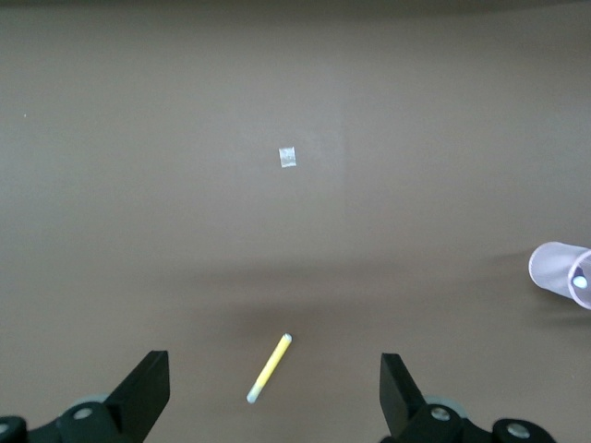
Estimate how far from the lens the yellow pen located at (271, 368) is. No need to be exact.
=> 23 inches.
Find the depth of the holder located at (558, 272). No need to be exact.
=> 21 inches.
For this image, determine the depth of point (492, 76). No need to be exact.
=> 22 inches.
